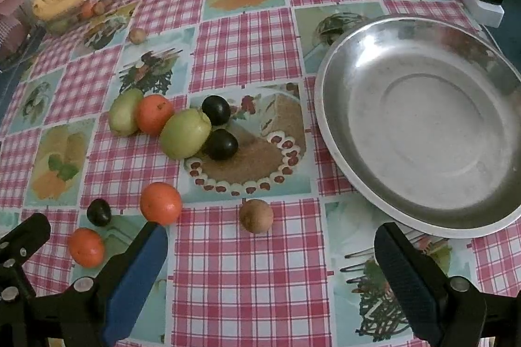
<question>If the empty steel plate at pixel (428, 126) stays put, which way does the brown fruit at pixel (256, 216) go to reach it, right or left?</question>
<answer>right</answer>
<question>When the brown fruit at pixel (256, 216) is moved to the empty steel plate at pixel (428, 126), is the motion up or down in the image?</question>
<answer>up</answer>
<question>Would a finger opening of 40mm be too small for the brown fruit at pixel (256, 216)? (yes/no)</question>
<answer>No</answer>
